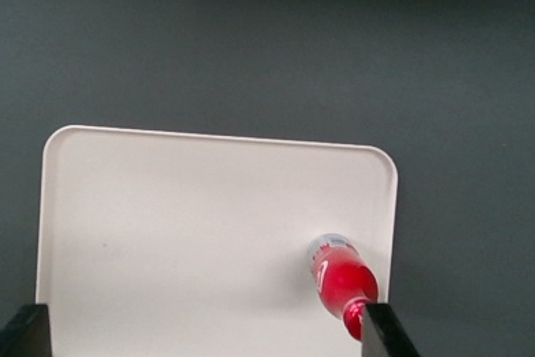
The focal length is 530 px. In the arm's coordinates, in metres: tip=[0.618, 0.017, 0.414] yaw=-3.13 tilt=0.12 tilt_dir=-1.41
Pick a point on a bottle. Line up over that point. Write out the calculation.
Bottle: pixel (343, 280)
Spot straight below the gripper: (234, 175)
Offset right in the picture ~ 0.092 m
Offset up in the picture ~ -0.077 m
Picture right, in the arm's axes = (cos(yaw), sin(yaw)) = (cos(-3.13), sin(-3.13)) = (-1.000, -0.012)
Picture up, in the arm's axes = (-sin(yaw), cos(yaw)) = (0.012, -1.000)
Move = offset right * picture right + offset up * picture up = 0.092 * (-1.000, -0.012) + (-0.077) * (0.012, -1.000) = (-0.093, 0.076) m
Target = tip + move = (0.618, 0.017) + (-0.093, 0.076) = (0.525, 0.093) m
Length of the move = sqrt((-0.093)**2 + 0.076**2) = 0.120 m
Lined up already (within 0.02 m)? 0.120 >= 0.02, so no
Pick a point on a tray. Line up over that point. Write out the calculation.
Tray: pixel (187, 240)
Spot straight below the gripper: (234, 175)
Offset right in the picture ~ -0.054 m
Offset up in the picture ~ -0.072 m
Picture right, in the arm's axes = (cos(yaw), sin(yaw)) = (cos(-3.13), sin(-3.13)) = (-1.000, -0.012)
Picture up, in the arm's axes = (-sin(yaw), cos(yaw)) = (0.012, -1.000)
Move = offset right * picture right + offset up * picture up = -0.054 * (-1.000, -0.012) + (-0.072) * (0.012, -1.000) = (0.053, 0.073) m
Target = tip + move = (0.618, 0.017) + (0.053, 0.073) = (0.671, 0.090) m
Length of the move = sqrt(0.053**2 + 0.073**2) = 0.090 m
Lined up already (within 0.02 m)? 0.090 >= 0.02, so no
